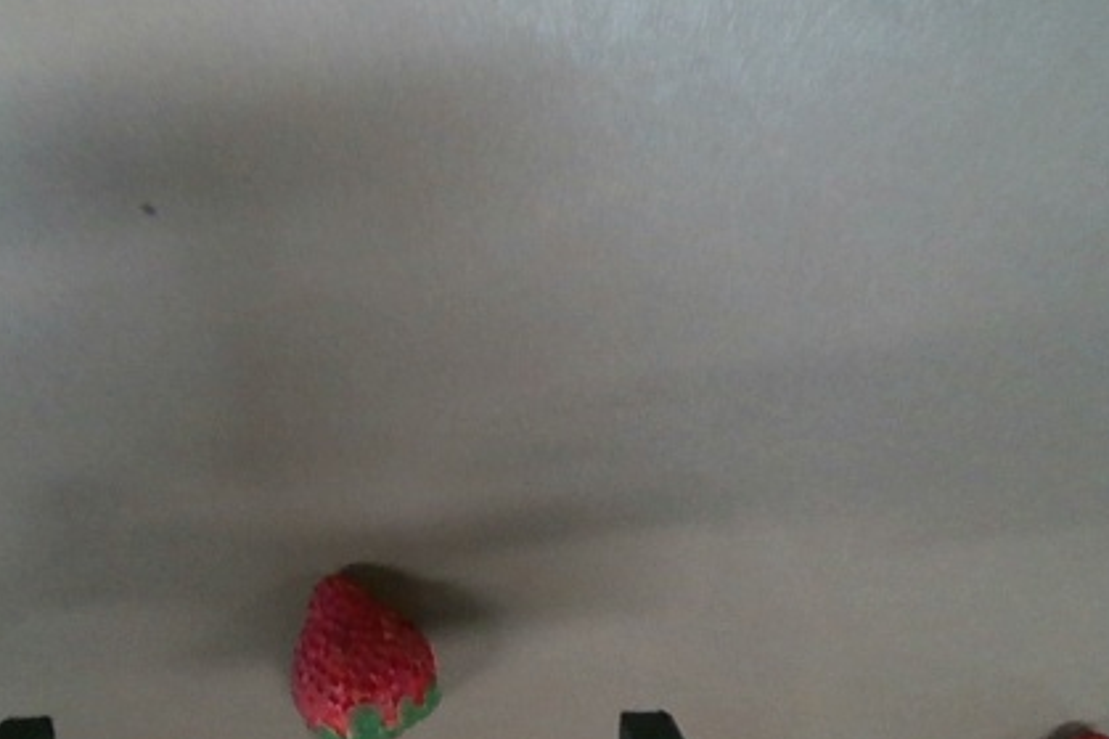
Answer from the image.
> How much jaw opening does the red strawberry at <363, 671> require? In m, please.
0.032 m
> what depth is the red strawberry at <363, 671> at
In m, please.
0.214 m
